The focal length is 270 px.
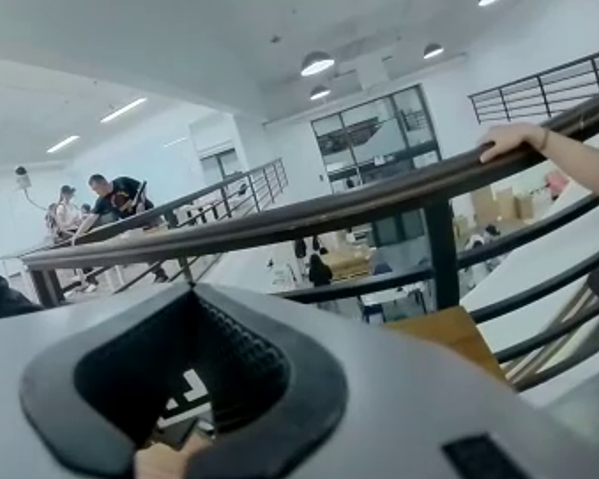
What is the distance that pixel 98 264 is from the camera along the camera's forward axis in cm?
79.8

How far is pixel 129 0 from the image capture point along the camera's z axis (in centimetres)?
145.4

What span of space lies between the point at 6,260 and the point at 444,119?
11.071 meters

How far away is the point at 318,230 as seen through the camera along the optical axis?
649mm

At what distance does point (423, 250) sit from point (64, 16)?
360.86 inches

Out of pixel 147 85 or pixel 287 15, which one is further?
pixel 287 15

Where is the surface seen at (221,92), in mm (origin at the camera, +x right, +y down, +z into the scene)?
(-1119, -2286, 3666)

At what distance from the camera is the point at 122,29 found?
143.9cm

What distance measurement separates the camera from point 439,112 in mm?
7458

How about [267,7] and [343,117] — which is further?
[343,117]

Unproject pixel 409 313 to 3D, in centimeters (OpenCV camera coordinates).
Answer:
(227.3, 155.9, 594.8)

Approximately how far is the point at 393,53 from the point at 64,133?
8.723 m

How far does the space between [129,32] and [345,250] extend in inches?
297.36

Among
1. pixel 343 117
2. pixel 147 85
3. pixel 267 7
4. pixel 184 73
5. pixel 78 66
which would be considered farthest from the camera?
pixel 343 117

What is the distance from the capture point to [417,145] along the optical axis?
8.160m

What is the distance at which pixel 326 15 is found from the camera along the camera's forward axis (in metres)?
4.190

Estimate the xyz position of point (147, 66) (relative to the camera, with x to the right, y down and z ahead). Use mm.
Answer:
(-1334, -1582, 1835)

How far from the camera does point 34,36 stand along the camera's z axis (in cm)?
70.5

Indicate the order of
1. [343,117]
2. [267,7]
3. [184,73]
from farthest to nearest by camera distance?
[343,117]
[267,7]
[184,73]

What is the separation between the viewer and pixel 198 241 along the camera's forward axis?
2.323 feet

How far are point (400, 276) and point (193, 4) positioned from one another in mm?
3837

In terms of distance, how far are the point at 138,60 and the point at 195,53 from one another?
1386mm

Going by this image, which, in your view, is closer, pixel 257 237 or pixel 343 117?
pixel 257 237
